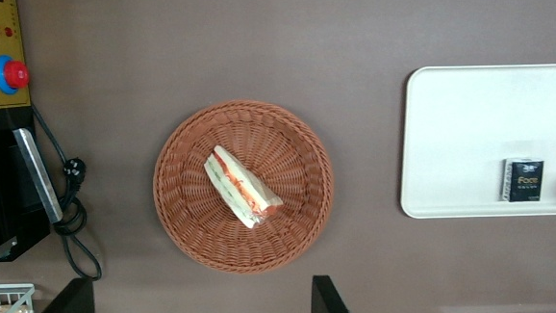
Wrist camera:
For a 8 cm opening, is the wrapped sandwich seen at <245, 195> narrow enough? yes
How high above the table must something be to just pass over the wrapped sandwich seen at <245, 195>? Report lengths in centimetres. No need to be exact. 13 cm
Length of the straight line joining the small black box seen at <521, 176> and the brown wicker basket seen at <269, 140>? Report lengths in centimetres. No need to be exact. 44 cm
